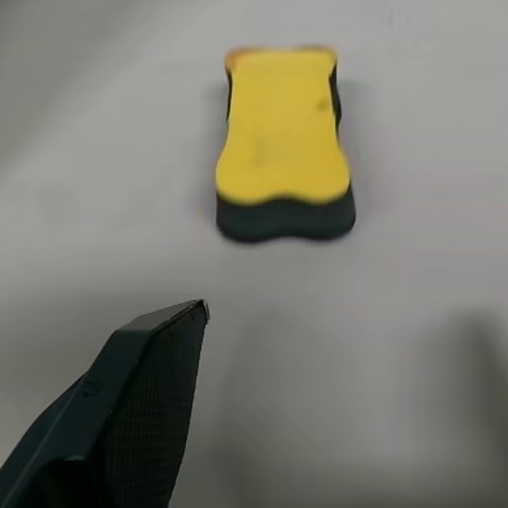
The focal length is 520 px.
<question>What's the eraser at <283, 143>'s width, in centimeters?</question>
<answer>3.3 cm</answer>
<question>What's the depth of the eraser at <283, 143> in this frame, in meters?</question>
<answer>0.146 m</answer>
